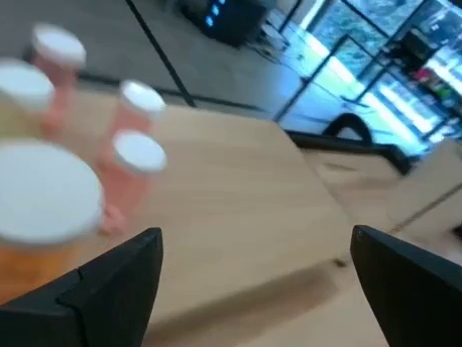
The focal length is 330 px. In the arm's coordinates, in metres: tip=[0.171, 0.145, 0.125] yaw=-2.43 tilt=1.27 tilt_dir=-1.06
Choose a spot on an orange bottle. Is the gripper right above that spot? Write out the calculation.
Orange bottle: at (28, 227)
Spot straight below the gripper: (149, 344)
Offset right in the image ≈ -0.065 m
Offset up in the image ≈ -0.007 m, after correcting for the viewing angle (in raw pixels, the point is above the landing spot)
Image right, in the arm's axes = (cos(yaw), sin(yaw)) = (cos(-2.43), sin(-2.43)) = (-0.757, -0.653)
Image up, in the arm's axes = (-sin(yaw), cos(yaw)) = (0.653, -0.757)
Move = offset right × image right + offset up × image up = -0.065 × (-0.757, -0.653) + (-0.007) × (0.653, -0.757) = (0.045, 0.048) m
New position = tip + move = (0.171, 0.145) + (0.045, 0.048) = (0.216, 0.193) m
Distance to move = √(0.045² + 0.048²) = 0.066 m
Lined up (within 0.02 m)? 0.066 ≥ 0.02, so no
